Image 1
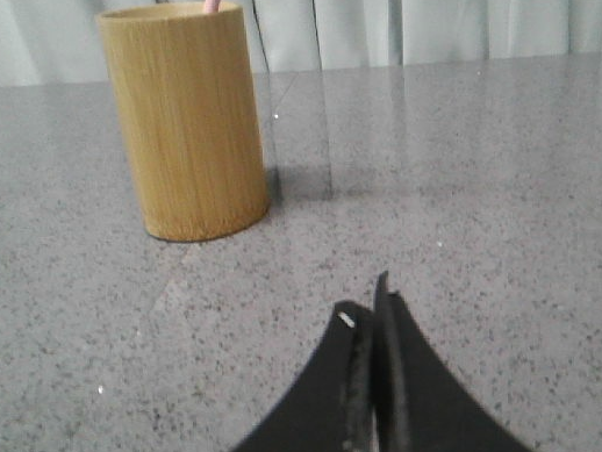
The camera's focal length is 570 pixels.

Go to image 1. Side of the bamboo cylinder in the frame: left.
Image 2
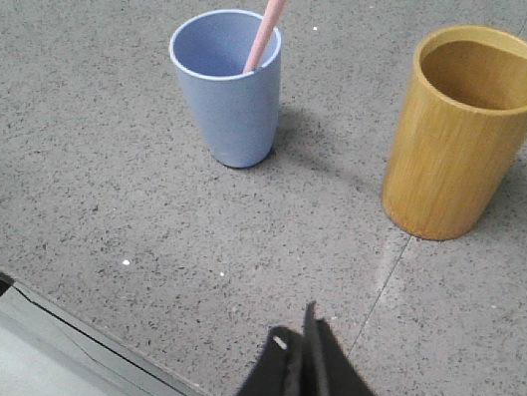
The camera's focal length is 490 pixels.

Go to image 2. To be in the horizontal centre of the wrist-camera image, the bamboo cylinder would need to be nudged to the left.
